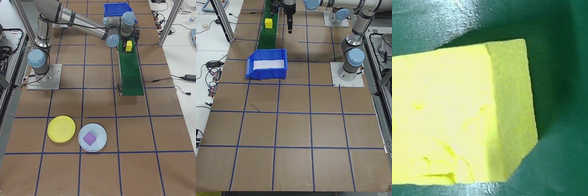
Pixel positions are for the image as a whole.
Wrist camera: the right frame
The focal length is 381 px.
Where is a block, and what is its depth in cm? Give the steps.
Position in the image: (454, 110)
Opposite edges: (445, 48), (463, 184)
Apparent size = sqrt((463 - 445)^2 + (184 - 48)^2) = 137 px
Real size ≈ 5.9 cm
Distance = focal length * real size / apparent size = 381 * 5.9 / 137 = 16.4 cm
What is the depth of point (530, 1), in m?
0.21
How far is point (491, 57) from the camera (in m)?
0.16
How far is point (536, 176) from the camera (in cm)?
21.8
